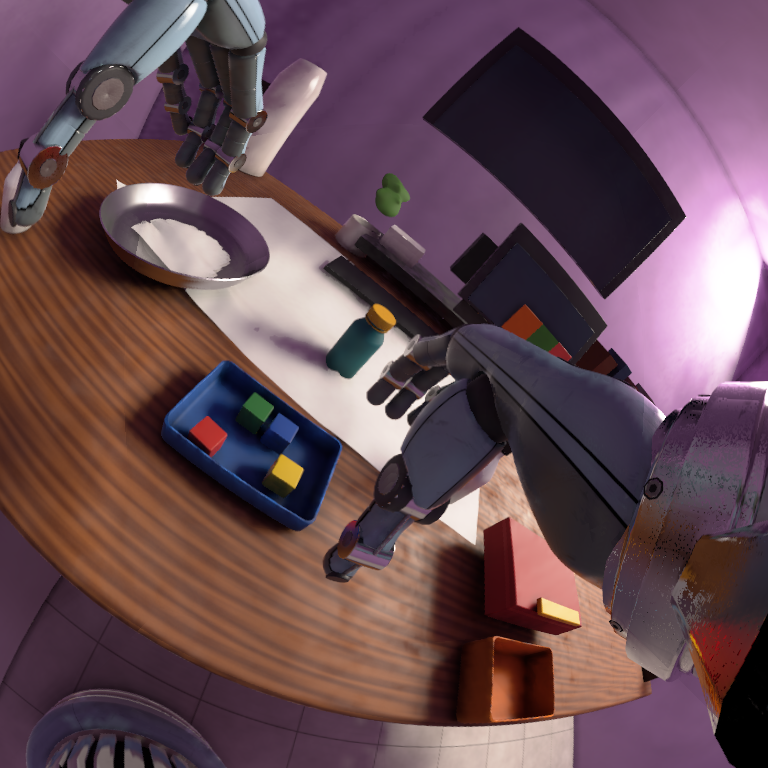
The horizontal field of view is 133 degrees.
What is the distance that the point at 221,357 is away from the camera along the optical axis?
1.241ft

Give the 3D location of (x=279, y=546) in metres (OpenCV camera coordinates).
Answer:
(-0.099, 0.154, 0.277)

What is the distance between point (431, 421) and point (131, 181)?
2.552 feet

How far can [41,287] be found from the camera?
0.228 m

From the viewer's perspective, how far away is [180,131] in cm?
15.1

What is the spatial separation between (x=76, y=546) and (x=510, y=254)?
968 millimetres

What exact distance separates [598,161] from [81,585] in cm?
134.2

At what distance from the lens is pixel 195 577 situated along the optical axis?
20.6 cm

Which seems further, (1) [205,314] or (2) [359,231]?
(2) [359,231]

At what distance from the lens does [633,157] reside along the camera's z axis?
2.177 ft

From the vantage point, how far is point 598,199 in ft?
2.532

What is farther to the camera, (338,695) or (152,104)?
(152,104)

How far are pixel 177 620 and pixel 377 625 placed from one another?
19.5 cm

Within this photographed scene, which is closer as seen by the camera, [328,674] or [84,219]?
[328,674]

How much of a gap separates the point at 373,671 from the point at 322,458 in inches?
9.76

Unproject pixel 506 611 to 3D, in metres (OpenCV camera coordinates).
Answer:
(0.151, 0.280, 0.322)

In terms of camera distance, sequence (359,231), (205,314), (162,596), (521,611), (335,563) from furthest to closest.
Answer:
(359,231)
(205,314)
(521,611)
(162,596)
(335,563)

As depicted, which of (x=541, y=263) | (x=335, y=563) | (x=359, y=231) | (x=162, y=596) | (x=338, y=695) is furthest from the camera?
(x=359, y=231)

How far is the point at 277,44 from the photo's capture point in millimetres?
986

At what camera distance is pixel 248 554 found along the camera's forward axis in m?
0.252

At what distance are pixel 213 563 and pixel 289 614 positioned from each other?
0.080 metres

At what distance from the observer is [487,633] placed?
0.345m

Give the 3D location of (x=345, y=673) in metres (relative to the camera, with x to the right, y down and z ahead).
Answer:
(-0.035, 0.264, 0.220)
